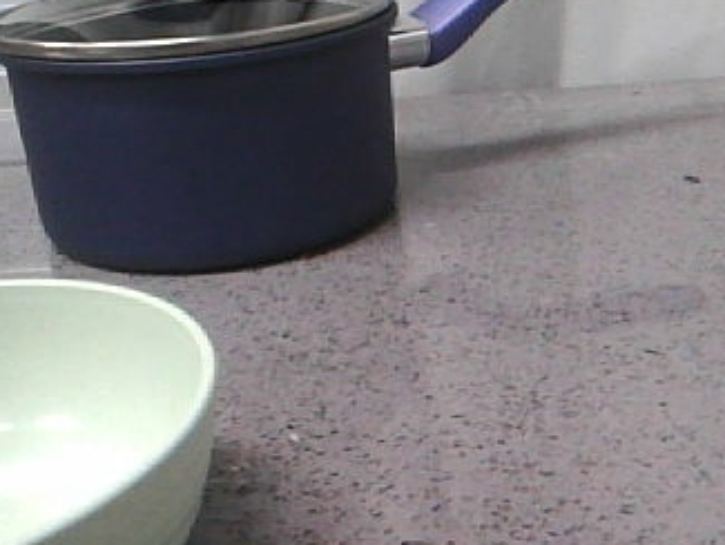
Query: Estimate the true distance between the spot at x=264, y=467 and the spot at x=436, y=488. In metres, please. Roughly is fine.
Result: 0.05 m.
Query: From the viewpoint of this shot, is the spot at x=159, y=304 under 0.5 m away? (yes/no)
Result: Yes.
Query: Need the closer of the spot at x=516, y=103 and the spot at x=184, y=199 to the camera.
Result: The spot at x=184, y=199.
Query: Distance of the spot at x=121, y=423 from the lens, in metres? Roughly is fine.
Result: 0.28 m.
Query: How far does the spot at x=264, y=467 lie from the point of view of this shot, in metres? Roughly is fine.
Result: 0.30 m.
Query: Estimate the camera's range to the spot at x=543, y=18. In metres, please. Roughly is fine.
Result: 0.67 m.
